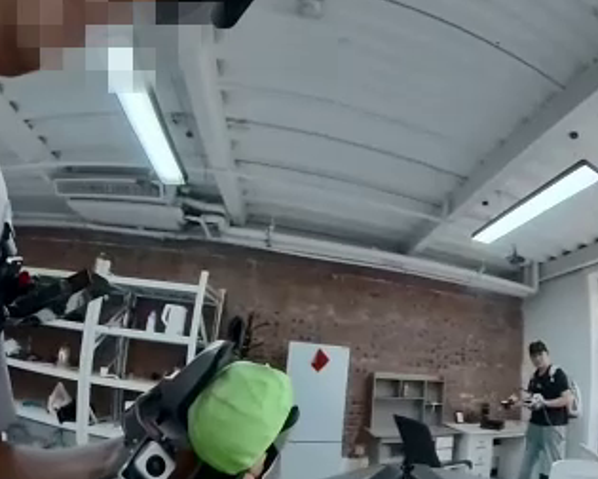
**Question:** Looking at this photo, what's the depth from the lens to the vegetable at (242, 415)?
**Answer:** 0.20 metres.

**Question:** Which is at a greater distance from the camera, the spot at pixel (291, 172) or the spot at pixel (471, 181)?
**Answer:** The spot at pixel (291, 172) is further away.

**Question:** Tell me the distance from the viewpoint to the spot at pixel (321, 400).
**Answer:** It's roughly 2.20 metres from the lens.

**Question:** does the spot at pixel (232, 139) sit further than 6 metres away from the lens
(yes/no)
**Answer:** No.

